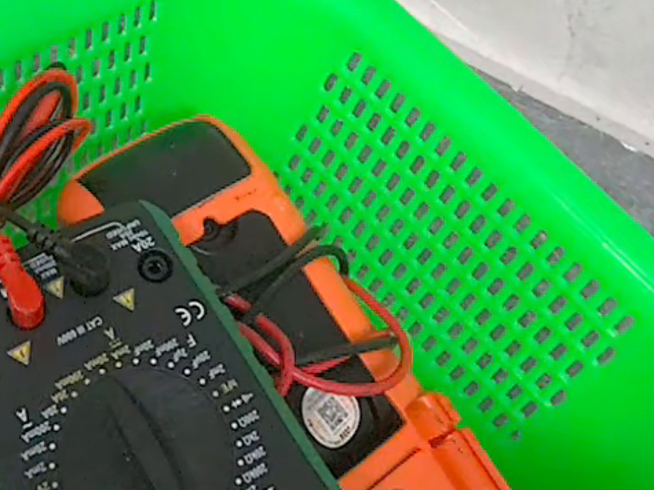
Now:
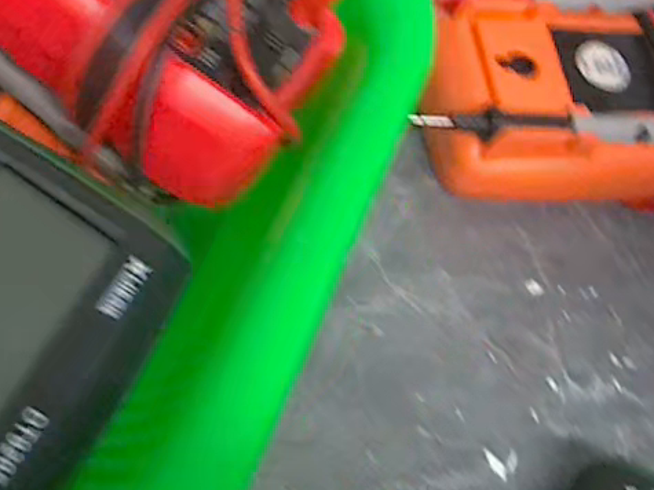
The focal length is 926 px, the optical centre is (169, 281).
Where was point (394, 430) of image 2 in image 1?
out of view
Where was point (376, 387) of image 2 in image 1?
out of view
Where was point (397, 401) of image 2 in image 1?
out of view
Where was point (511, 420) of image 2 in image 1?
out of view
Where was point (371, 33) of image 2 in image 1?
out of view
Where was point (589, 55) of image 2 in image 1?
out of view
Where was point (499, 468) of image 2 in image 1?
out of view
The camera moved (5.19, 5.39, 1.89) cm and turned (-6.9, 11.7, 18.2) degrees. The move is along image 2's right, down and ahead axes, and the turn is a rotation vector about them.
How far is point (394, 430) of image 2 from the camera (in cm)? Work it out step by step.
In image 1: out of view, so can't triangulate
Depth by eye ≈ 30.7 cm
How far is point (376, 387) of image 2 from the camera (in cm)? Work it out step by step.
In image 1: out of view, so can't triangulate
Depth by eye ≈ 31.4 cm
